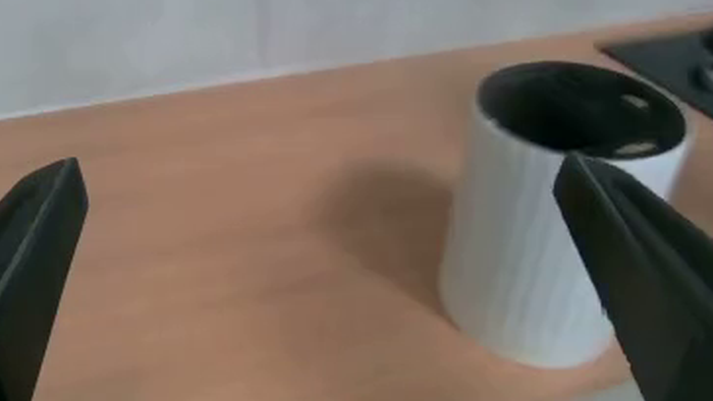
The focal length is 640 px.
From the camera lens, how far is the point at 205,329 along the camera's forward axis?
0.530 metres

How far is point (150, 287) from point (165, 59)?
40.0 centimetres

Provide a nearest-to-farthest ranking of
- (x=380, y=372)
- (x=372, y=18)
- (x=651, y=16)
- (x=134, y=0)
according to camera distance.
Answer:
(x=380, y=372) < (x=134, y=0) < (x=372, y=18) < (x=651, y=16)

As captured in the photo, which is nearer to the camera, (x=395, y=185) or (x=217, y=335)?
(x=217, y=335)

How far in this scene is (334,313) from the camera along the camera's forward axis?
1.828ft

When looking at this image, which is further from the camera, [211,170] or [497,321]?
[211,170]

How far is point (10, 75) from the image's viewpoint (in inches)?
30.21

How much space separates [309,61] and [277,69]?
0.049 m

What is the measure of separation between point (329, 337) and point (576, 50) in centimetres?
74.1

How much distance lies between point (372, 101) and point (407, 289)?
14.17 inches

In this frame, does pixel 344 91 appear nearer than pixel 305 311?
No

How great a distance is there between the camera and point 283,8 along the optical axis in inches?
34.40

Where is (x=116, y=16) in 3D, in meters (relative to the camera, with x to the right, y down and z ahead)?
(-0.308, -0.237, 0.783)

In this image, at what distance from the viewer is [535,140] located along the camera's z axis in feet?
1.534

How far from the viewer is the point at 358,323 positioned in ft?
1.801

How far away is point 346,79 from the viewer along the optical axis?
0.925m

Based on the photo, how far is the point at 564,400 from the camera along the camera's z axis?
1.669ft

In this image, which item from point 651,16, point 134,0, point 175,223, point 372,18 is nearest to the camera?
point 175,223

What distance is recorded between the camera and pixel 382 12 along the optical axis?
0.943m

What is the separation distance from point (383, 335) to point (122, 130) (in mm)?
444

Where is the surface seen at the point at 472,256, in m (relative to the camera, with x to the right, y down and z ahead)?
(0.090, 0.044, 0.515)

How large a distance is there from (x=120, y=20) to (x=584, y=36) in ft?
2.479

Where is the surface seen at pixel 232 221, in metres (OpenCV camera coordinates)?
(-0.129, 0.022, 0.647)
